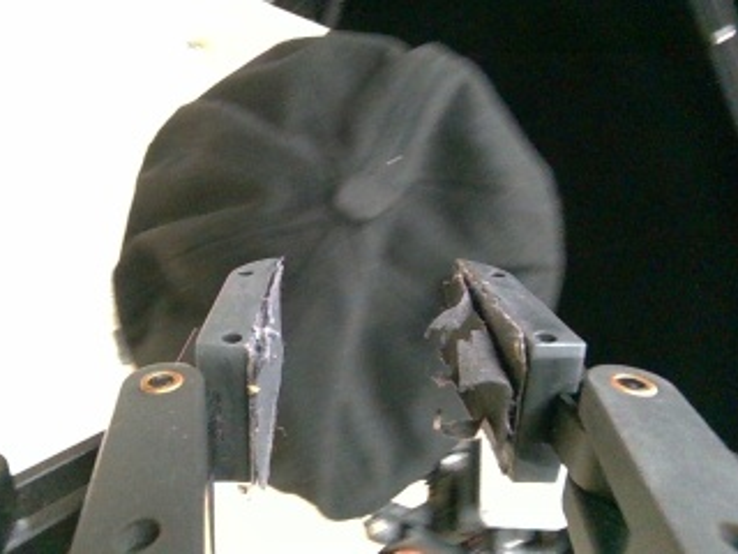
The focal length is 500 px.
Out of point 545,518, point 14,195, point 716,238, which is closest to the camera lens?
point 545,518

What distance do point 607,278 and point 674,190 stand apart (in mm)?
226

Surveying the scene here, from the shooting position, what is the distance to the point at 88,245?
1.115 ft

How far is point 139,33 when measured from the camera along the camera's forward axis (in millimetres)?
419

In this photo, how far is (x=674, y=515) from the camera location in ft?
0.170

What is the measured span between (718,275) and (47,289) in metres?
1.177

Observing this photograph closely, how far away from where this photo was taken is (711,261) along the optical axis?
1.063 metres

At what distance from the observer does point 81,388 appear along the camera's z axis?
312 mm

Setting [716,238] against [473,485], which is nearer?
[473,485]

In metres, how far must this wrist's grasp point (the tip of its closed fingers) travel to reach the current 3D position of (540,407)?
0.045

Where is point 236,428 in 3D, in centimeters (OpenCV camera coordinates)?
(-2.1, 2.4, 7.6)

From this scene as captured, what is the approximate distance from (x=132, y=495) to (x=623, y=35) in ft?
4.221

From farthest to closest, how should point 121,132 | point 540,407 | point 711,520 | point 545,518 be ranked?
1. point 121,132
2. point 545,518
3. point 540,407
4. point 711,520

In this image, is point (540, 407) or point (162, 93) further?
point (162, 93)

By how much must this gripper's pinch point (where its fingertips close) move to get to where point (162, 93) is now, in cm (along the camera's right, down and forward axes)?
(-18.0, -16.8, 30.7)

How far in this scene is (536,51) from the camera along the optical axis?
3.887 feet

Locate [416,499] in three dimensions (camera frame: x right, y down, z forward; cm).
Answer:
(2.6, 12.4, 28.2)

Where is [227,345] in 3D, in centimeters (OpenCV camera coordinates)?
(-2.1, 1.0, 7.3)

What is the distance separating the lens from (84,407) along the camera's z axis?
30.9 cm

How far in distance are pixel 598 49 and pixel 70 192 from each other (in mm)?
1133

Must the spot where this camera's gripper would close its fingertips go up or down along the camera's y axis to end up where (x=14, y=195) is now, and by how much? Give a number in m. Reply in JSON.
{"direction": "up", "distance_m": 0.062}

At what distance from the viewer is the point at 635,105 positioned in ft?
3.596

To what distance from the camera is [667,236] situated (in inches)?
43.31

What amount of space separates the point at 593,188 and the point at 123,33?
1042 millimetres

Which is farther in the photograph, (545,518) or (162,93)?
(162,93)

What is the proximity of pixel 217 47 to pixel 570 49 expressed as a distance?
927 mm

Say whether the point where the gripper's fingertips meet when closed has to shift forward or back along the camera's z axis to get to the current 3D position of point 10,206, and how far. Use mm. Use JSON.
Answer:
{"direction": "forward", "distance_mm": 192}
